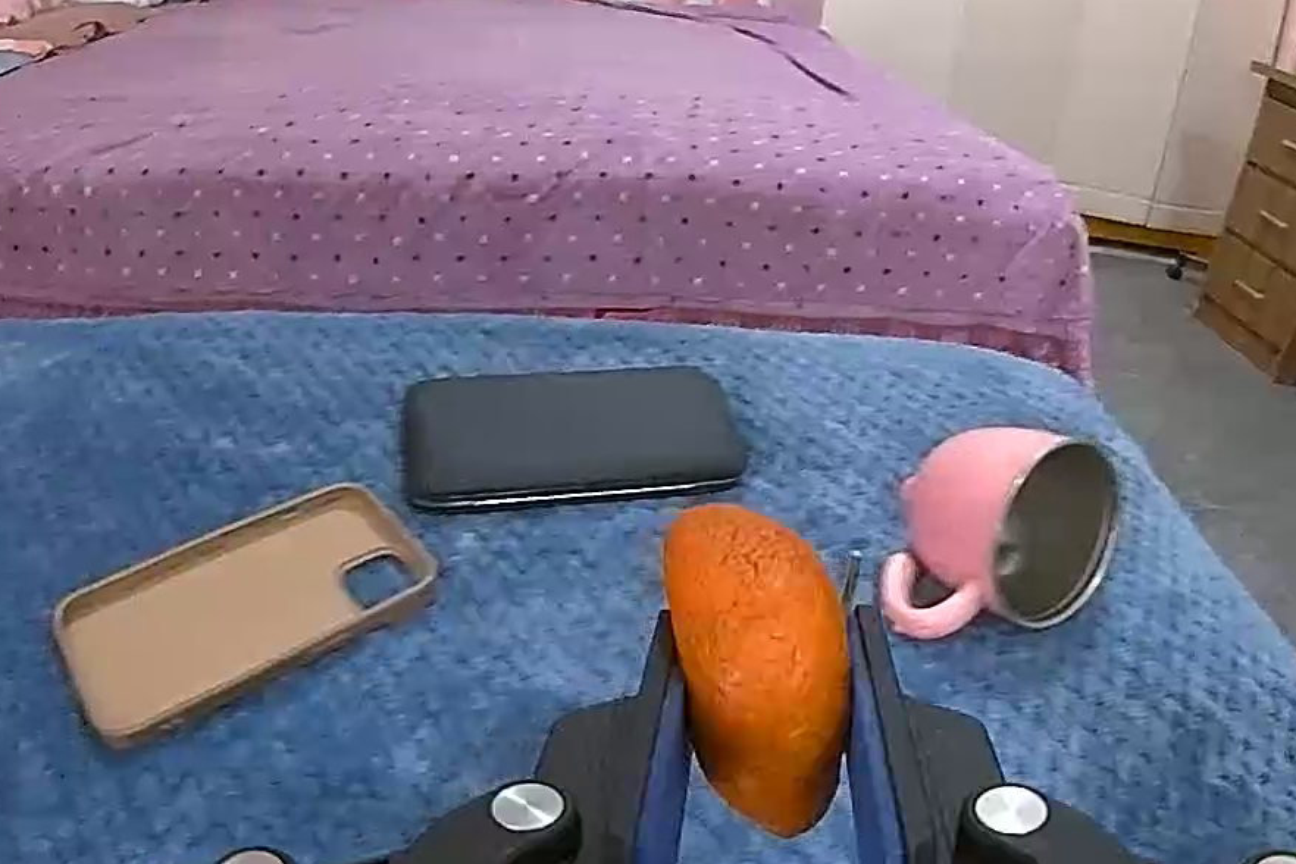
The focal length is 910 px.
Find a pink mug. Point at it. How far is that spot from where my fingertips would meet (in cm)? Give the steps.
Where the fingertips would meet: at (762, 654), depth: about 13.1 cm
Pink mug: at (1005, 506), depth: about 32.8 cm
Ahead = object depth - fingertip depth = 32.8 - 13.1 = 19.7 cm
Right of the fingertips: about 9.0 cm
Down from the fingertips: about -0.2 cm
Total distance = sqrt(ahead^2 + right^2 + down^2) = sqrt(19.7^2 + 9.0^2 + (-0.2)^2) = 21.7 cm
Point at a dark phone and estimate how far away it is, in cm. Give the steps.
Location: (548, 432)
Edge pixels: (401, 445), (737, 431)
Size in the image = sqrt((737 - 401)^2 + (445 - 431)^2) = 336 px
Real size: about 15.5 cm
Depth = focal length * real size / size in the image = 910 * 15.5 / 336 = 42.0 cm
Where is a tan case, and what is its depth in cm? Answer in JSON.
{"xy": [238, 606], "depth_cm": 29.5}
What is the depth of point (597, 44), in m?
1.607
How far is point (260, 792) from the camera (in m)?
0.235
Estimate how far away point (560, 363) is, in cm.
46.1
